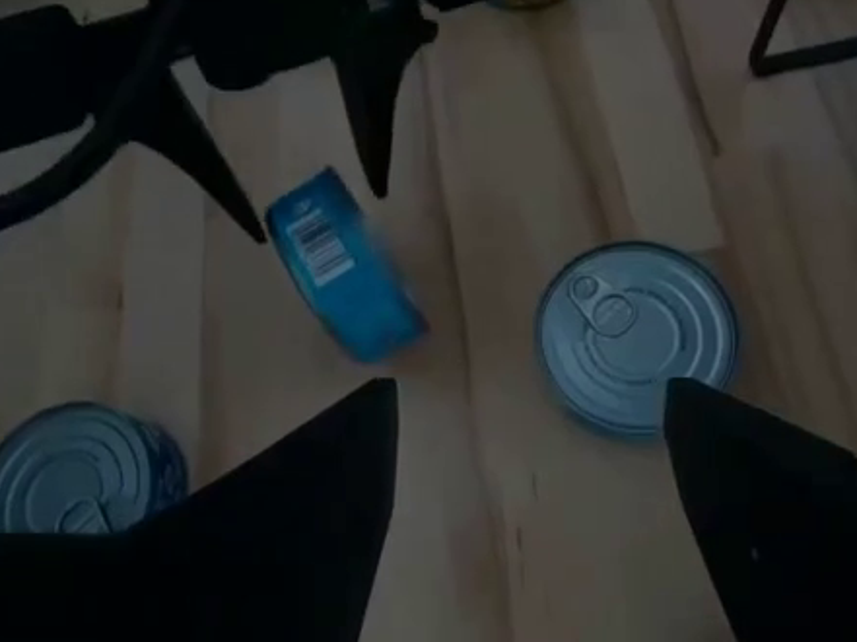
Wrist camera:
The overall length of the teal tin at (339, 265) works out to 76 mm.
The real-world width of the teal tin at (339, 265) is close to 35 mm.
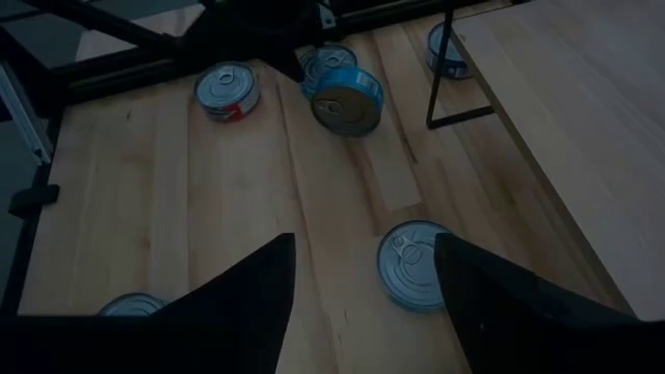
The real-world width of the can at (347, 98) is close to 79 mm.
